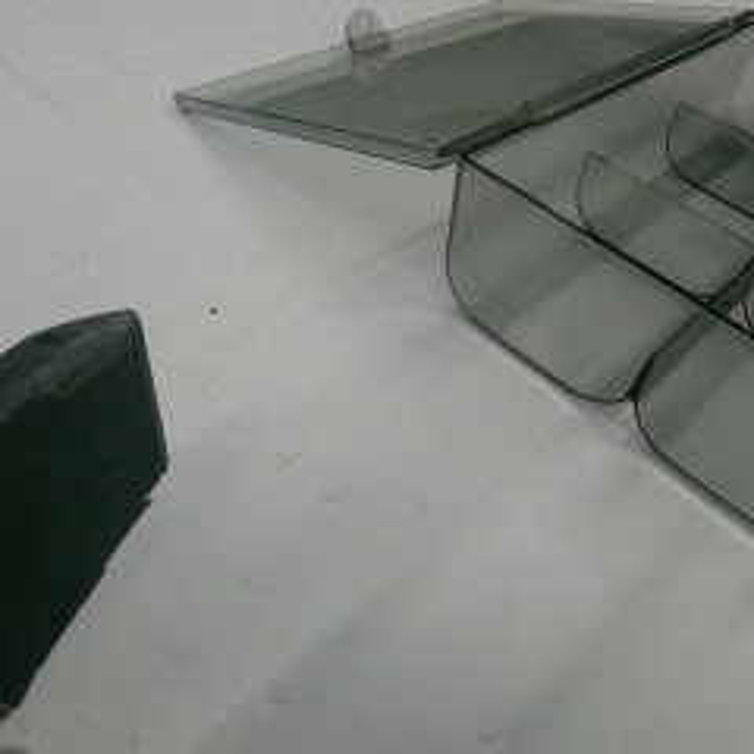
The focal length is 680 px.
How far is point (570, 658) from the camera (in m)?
0.130
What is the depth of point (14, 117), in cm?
21.4
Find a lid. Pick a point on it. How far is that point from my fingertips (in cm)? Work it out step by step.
Where the fingertips would meet: pixel (495, 347), depth ≈ 10.8 cm
Lid: pixel (413, 95), depth ≈ 26.4 cm
Ahead = object depth - fingertip depth = 26.4 - 10.8 = 15.6 cm
Right of the fingertips ≈ -2.5 cm
Down from the fingertips ≈ -10.5 cm
Total distance = √(ahead² + right² + down²) = √(15.6² + (-2.5)² + (-10.5)²) = 19.0 cm
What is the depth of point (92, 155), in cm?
20.8
